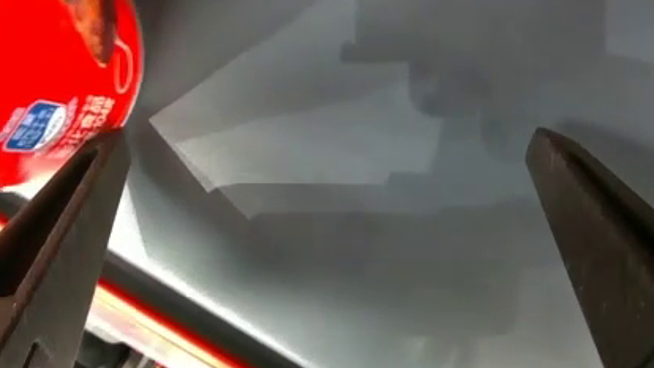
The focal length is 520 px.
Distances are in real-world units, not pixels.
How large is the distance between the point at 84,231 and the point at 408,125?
91mm

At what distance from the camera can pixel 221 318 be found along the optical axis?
14.3 cm

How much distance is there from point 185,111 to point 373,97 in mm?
54

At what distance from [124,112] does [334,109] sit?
0.058m

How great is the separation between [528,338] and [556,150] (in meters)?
0.069

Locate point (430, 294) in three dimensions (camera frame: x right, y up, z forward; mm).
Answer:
(30, -32, 156)

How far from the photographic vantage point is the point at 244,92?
0.479ft

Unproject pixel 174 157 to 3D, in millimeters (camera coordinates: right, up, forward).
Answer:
(-45, 8, 148)

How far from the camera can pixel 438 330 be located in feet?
0.516

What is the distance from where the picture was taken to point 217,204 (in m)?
0.146

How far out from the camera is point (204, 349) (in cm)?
14.2

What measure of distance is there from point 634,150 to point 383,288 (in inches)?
3.16

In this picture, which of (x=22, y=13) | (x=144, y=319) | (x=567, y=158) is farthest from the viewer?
(x=144, y=319)

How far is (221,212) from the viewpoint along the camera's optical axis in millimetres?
146

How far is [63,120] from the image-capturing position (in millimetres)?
103

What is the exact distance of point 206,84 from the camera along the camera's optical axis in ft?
0.477

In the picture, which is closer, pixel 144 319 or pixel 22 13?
pixel 22 13

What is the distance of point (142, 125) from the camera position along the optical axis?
0.147 metres

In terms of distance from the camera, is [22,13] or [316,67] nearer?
[22,13]

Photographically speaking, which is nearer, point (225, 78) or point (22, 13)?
point (22, 13)

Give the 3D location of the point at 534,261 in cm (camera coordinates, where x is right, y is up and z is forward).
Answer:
(5.9, -2.2, 15.5)

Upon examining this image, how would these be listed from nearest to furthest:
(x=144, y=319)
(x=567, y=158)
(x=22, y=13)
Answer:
(x=22, y=13), (x=567, y=158), (x=144, y=319)

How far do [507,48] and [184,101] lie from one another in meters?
0.092
